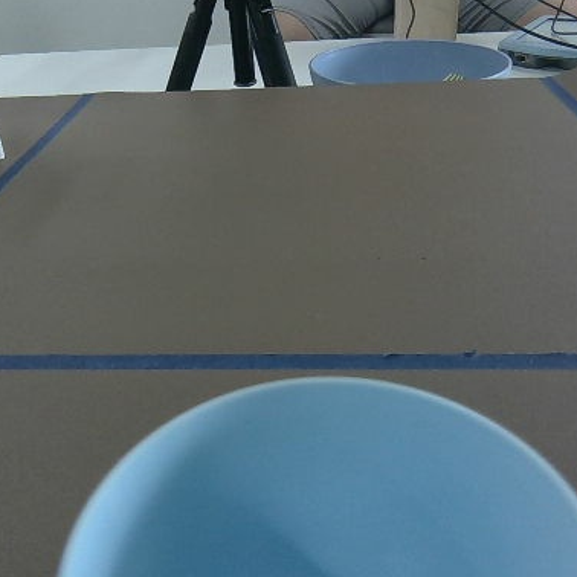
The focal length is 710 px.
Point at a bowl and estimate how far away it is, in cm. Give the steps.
Position in the image: (377, 61)
Opposite edges: (310, 64), (508, 57)
Apparent size = sqrt((508 - 310)^2 + (64 - 57)^2) = 198 px
Physical size: about 19.7 cm
Distance from the camera = focal length * physical size / apparent size = 710 * 19.7 / 198 = 70.6 cm
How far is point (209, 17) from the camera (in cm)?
66.7
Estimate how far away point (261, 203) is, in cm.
41.6
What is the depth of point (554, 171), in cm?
43.1
